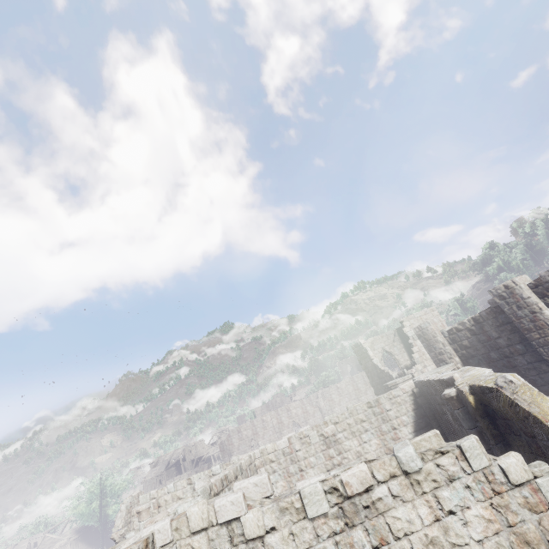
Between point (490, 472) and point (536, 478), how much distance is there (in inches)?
29.1

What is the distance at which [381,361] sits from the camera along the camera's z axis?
88.6 ft

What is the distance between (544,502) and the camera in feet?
15.7

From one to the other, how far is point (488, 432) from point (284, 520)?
7.50 metres

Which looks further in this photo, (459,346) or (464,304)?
(464,304)

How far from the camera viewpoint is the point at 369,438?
13.5 meters

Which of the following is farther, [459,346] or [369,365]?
[369,365]

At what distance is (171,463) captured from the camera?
59.0 meters

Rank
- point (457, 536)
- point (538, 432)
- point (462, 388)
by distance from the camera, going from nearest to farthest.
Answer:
point (457, 536)
point (538, 432)
point (462, 388)

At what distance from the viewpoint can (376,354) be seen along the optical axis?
27.3m

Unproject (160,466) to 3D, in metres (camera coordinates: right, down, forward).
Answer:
(-24.29, 40.97, 58.66)

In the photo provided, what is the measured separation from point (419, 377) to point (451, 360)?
2.08m

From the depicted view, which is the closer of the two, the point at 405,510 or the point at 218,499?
the point at 405,510

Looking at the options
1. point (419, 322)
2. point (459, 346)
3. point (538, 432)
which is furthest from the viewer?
point (419, 322)

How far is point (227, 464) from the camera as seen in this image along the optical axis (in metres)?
14.1

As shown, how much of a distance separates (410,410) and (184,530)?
12044 mm

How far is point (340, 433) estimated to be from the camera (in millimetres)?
13797

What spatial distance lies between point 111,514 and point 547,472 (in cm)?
7512

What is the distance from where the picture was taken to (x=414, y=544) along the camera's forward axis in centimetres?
483

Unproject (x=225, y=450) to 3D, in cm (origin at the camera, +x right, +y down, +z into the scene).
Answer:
(-893, 3193, 4972)

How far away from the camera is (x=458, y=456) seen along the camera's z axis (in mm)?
5258

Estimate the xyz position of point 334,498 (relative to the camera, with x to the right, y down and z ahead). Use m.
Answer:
(1.14, 4.29, 5.25)

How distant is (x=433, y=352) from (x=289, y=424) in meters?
40.2
